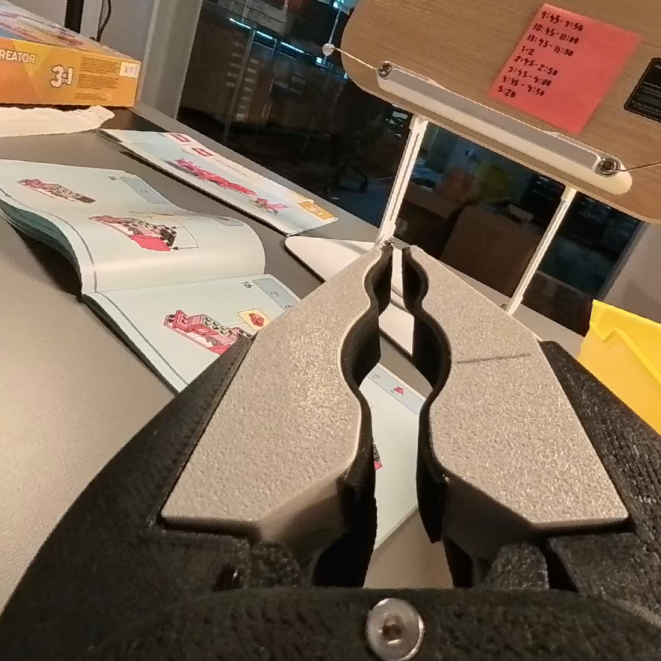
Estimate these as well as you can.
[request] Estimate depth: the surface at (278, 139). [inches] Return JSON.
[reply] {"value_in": 166.9}
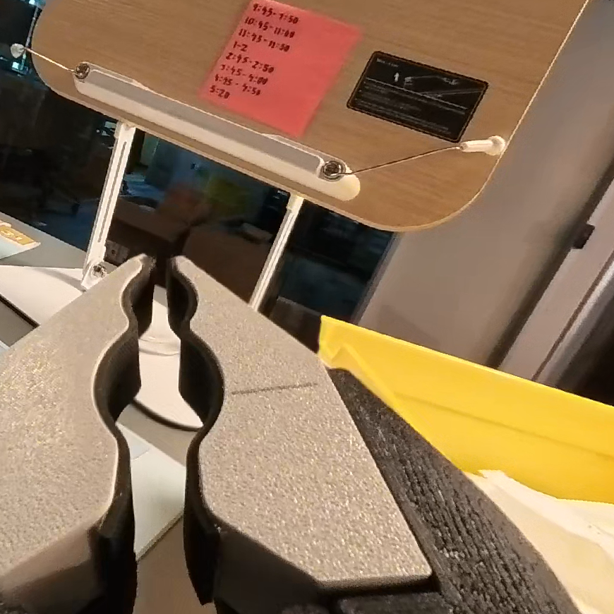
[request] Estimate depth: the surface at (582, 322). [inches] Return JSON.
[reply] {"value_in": 163.8}
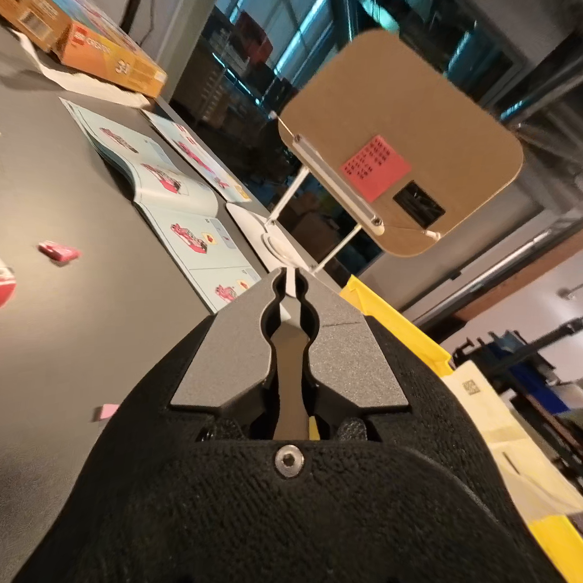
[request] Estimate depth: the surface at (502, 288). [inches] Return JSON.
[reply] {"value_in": 93.6}
